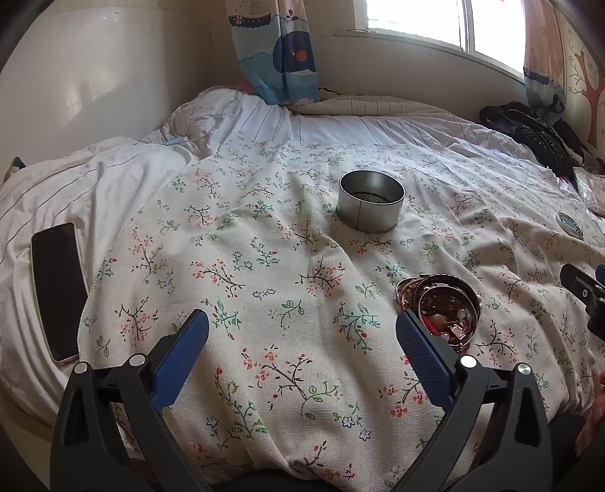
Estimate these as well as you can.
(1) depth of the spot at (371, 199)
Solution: 14 in.
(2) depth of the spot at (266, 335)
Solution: 8 in.
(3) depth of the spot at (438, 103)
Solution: 35 in.
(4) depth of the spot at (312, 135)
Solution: 27 in.
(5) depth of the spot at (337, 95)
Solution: 37 in.
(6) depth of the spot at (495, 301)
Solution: 8 in.
